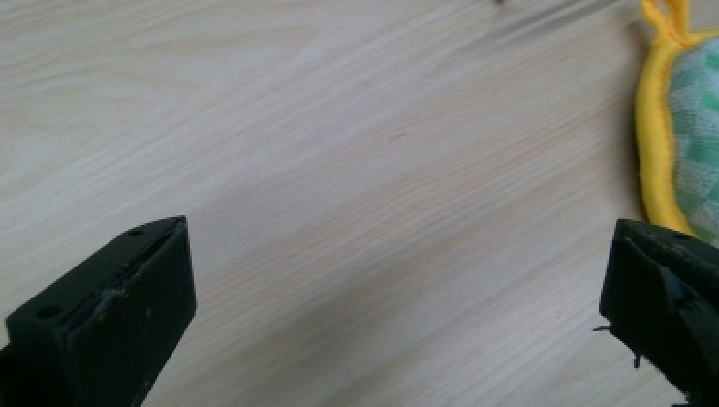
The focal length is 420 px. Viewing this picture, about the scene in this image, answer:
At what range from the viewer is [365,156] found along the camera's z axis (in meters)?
0.17

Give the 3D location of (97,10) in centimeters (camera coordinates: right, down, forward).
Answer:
(-10.6, -7.8, 17.0)

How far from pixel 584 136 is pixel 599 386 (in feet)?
0.34

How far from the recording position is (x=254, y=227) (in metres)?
0.16

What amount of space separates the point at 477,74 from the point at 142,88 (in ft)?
0.46

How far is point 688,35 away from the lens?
19.6cm

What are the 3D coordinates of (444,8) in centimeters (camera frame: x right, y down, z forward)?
(3.9, -9.0, 19.6)

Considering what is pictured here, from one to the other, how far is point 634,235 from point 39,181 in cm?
18.1

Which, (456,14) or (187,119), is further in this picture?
(456,14)

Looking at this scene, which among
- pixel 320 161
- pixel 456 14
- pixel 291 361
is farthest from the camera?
pixel 456 14

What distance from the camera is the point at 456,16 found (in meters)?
0.20

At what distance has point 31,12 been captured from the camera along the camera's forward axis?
16.6cm

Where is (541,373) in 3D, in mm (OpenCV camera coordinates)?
(68, 64, 156)

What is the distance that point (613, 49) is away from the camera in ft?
0.67

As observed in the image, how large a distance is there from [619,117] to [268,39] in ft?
0.53

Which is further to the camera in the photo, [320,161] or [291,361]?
[320,161]

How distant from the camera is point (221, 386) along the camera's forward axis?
0.14 metres

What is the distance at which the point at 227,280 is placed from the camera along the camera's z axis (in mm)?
149

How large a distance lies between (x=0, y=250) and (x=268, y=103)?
0.11 m

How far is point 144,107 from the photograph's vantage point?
6.38 inches

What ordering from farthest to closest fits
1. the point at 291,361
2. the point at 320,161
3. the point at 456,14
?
the point at 456,14
the point at 320,161
the point at 291,361

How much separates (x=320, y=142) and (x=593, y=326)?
130mm

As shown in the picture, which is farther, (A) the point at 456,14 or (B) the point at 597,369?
(A) the point at 456,14
